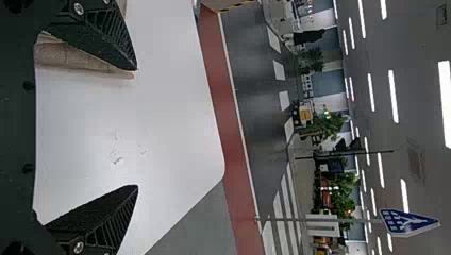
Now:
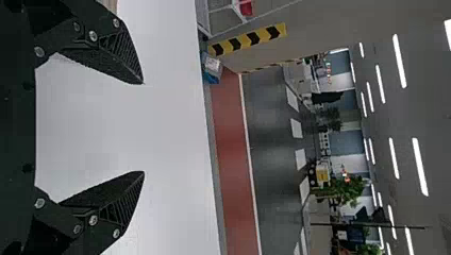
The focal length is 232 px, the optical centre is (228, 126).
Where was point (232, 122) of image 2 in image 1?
[215, 64]
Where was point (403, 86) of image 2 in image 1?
[383, 17]
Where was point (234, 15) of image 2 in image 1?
out of view
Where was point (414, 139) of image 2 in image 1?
[390, 72]
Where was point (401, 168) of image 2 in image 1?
[377, 101]
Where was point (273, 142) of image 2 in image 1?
[257, 84]
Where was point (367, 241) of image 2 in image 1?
[345, 170]
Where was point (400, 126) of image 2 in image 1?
[379, 61]
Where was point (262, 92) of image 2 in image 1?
[243, 33]
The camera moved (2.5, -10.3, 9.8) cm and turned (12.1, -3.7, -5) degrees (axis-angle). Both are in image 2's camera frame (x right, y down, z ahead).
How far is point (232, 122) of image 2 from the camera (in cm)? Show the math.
Match in image 1: (215, 64)
Lens distortion: small
With the camera's turn undone = (215, 64) rotated by (-12.1, 3.7, 5) degrees = (233, 114)
Parallax in y = 114 - 122 = -8 px, too small to triangulate
Estimated depth ≈ 274.2 cm
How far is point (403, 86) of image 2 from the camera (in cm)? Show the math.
Match in image 1: (383, 17)
Lens distortion: small
With the camera's turn undone = (383, 17) rotated by (-12.1, 3.7, 5) degrees = (401, 82)
Parallax in y = 82 - 86 = -4 px, too small to triangulate
Estimated depth ≈ 540.2 cm
